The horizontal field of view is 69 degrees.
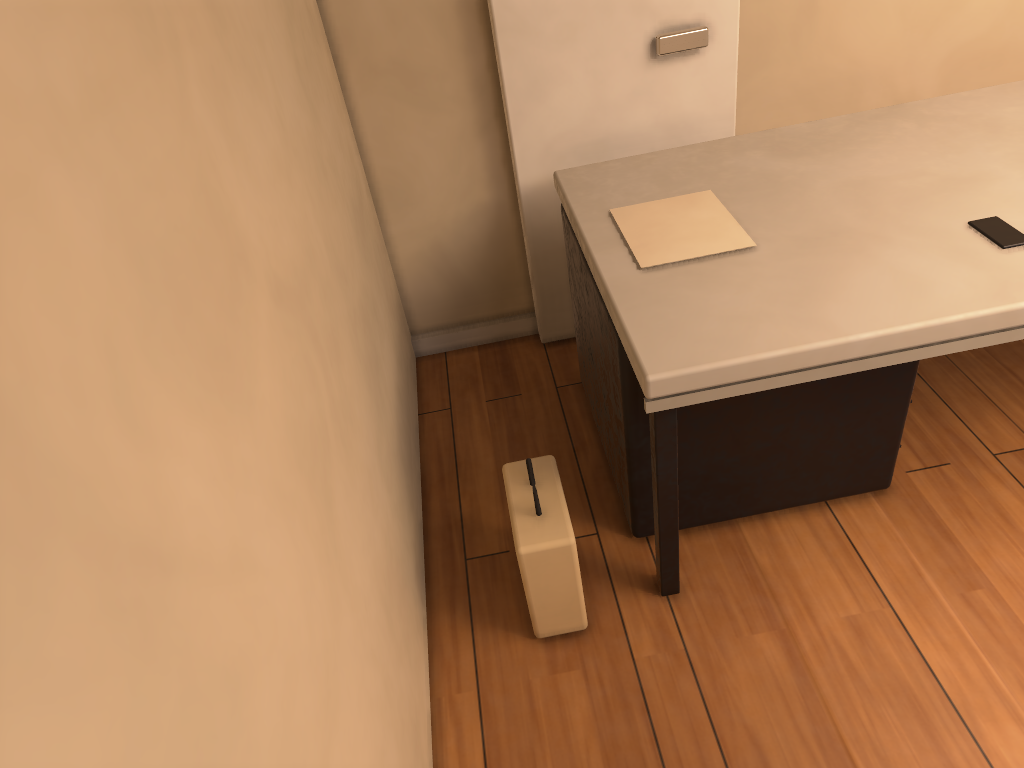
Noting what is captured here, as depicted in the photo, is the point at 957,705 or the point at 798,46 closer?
the point at 957,705

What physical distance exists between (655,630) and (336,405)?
101.2 centimetres

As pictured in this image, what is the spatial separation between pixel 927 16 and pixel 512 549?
7.207 feet

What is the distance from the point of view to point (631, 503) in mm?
2034

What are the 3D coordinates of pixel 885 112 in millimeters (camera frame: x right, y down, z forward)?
(1137, -827, 2284)

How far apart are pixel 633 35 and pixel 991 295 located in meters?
1.313

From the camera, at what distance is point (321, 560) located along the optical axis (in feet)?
3.800

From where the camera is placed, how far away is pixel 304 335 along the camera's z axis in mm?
1323

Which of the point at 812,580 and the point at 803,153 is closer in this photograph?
the point at 812,580

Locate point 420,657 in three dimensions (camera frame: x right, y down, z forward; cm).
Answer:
(-22.3, 66.5, 182.4)

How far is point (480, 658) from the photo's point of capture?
1.908 meters

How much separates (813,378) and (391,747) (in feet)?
3.544

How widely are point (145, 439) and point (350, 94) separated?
1977mm

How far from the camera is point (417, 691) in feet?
5.594

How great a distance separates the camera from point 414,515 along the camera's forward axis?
2166 millimetres

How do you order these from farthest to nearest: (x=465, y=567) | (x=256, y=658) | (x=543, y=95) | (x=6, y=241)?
(x=543, y=95)
(x=465, y=567)
(x=256, y=658)
(x=6, y=241)

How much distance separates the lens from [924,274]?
5.247ft

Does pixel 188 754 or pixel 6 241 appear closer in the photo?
pixel 6 241

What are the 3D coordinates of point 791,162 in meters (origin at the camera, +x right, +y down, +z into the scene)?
(0.787, -0.624, 2.112)

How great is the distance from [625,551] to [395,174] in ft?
4.804

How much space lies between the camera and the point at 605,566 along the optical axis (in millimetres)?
2071

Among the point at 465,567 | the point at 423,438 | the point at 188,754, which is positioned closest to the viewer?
the point at 188,754

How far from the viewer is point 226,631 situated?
0.773 m
